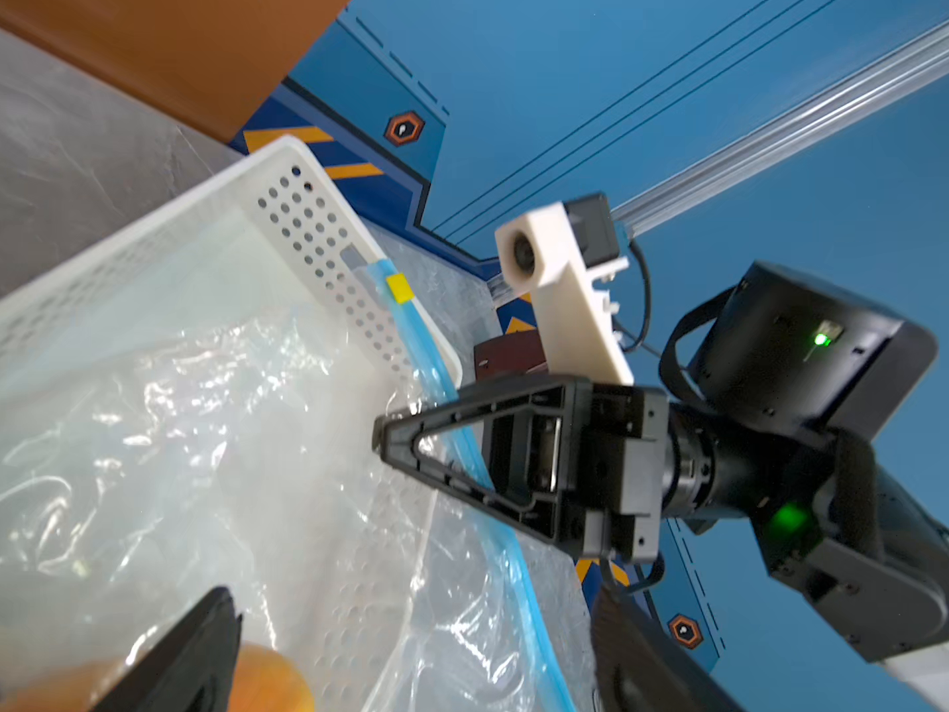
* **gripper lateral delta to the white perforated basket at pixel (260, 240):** left by 6in
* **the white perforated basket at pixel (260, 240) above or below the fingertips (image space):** above
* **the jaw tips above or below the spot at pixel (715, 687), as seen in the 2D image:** above
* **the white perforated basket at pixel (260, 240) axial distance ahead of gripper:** 13in
